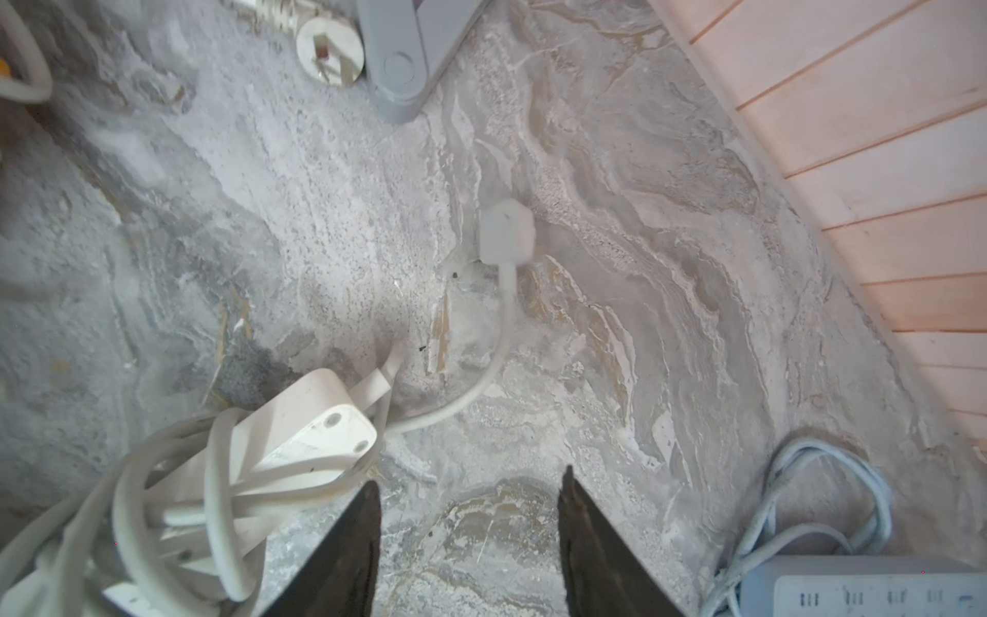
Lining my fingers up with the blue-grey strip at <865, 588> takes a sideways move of 28.5 centimetres to the right.
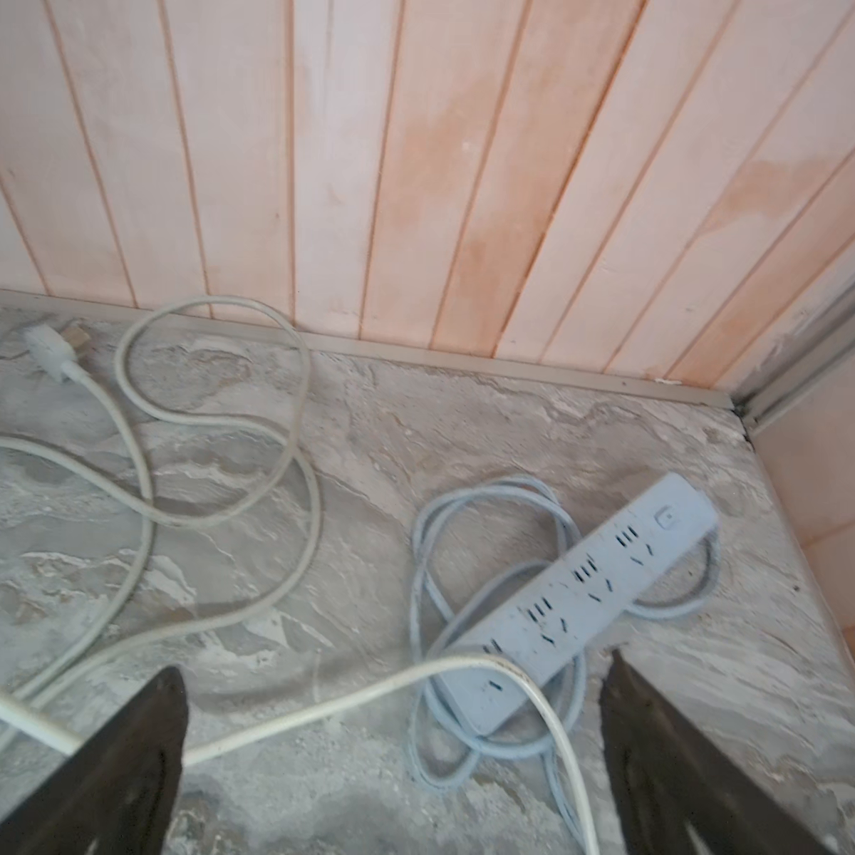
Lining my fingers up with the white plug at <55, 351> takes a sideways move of 25.9 centimetres to the left.
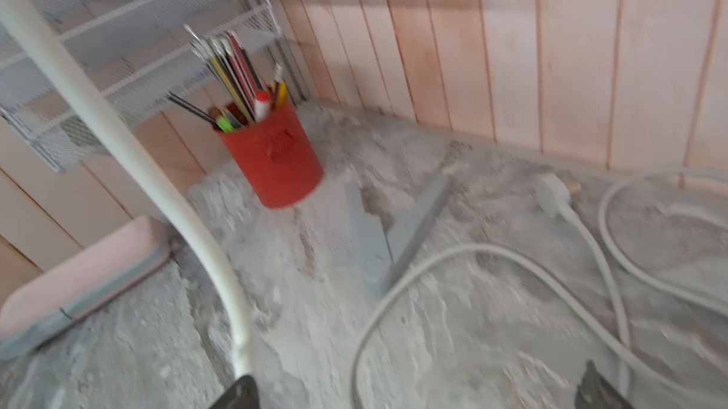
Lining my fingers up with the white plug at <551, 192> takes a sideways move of 11.8 centimetres to the right.
